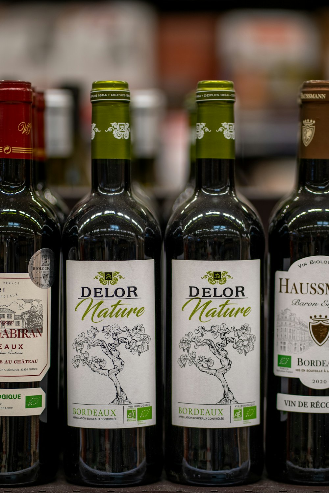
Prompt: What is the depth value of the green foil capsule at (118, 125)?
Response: about 0.793 m

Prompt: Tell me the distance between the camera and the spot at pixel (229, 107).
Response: about 0.802 m

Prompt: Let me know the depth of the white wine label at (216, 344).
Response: about 0.791 m

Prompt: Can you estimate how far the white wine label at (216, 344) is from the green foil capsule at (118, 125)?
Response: about 0.179 m

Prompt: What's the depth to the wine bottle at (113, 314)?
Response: about 0.783 m

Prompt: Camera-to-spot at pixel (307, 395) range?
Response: about 0.801 m

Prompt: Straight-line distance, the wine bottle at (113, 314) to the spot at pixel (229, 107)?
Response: about 0.179 m

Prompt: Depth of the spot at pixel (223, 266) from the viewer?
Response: about 0.790 m

